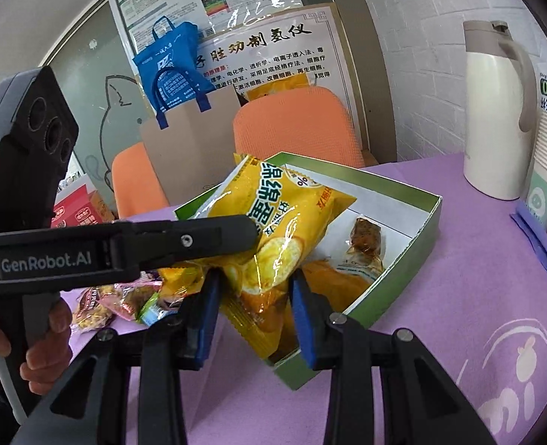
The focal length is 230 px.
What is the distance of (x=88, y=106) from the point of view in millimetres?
938

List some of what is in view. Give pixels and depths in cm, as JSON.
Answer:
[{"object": "box", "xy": [414, 251], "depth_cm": 16.5}]

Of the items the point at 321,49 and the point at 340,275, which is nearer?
the point at 340,275

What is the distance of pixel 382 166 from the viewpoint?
1.267 feet

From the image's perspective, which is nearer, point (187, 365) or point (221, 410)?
point (187, 365)

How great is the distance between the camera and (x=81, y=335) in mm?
233

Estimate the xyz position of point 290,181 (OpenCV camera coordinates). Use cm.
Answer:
(1.0, -2.2, 12.5)

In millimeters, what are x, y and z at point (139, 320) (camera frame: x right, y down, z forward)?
(-158, 120, 226)

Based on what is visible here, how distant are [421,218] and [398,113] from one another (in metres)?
0.803

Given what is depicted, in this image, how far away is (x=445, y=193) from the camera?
27.8 centimetres

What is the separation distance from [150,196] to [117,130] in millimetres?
574

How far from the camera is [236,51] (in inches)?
29.74

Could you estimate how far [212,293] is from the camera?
9.7 centimetres

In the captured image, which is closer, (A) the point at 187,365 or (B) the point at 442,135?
(A) the point at 187,365

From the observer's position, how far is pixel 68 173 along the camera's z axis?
49.38 inches

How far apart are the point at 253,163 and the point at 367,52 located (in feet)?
3.085

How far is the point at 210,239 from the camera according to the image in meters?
0.095

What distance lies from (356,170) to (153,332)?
0.871 feet
